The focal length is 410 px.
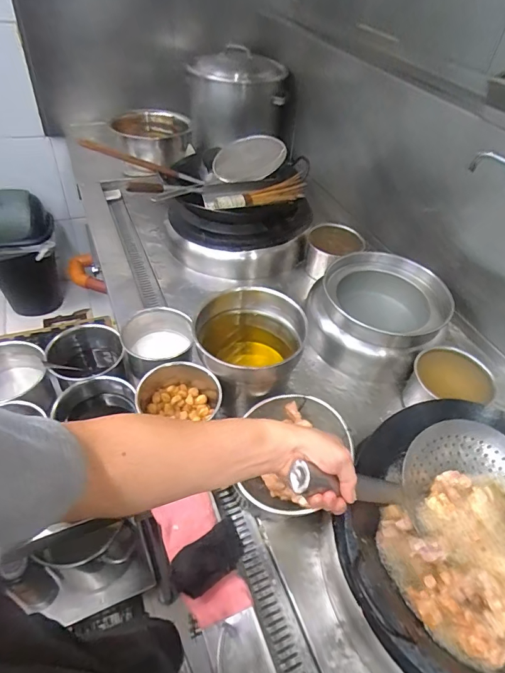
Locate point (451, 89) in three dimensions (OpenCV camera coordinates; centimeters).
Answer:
(60.1, -74.7, 123.8)

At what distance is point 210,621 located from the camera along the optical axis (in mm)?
591

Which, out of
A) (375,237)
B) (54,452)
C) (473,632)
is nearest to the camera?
(54,452)

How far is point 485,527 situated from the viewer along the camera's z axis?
60.3cm

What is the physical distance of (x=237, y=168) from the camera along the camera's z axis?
1385 mm

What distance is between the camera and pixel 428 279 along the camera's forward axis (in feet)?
3.42

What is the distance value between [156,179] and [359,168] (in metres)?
0.83

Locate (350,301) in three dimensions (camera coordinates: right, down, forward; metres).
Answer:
(0.261, -0.092, 1.087)

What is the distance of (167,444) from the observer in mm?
402

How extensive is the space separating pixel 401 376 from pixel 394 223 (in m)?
0.65

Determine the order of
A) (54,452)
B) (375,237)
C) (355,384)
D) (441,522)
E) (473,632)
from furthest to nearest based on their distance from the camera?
(375,237), (355,384), (441,522), (473,632), (54,452)

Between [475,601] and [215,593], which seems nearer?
[475,601]

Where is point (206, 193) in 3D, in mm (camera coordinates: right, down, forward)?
(-137, -429, 1231)

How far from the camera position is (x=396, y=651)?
1.894 feet

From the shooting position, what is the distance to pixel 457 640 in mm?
523

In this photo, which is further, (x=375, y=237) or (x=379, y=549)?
(x=375, y=237)

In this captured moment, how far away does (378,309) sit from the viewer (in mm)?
1055

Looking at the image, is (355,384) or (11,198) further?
(11,198)

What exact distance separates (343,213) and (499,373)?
90.9 cm

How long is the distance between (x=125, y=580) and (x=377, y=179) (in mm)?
1575

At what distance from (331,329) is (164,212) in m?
0.73

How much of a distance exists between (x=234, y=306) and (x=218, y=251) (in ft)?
1.26

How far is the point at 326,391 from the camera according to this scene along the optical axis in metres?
0.96
